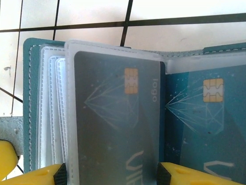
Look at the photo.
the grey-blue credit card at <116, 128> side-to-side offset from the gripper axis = Right by 0.2 centimetres.
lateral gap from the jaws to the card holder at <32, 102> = Left by 3.9 centimetres.
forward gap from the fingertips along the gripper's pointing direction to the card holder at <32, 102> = 1.0 centimetres.
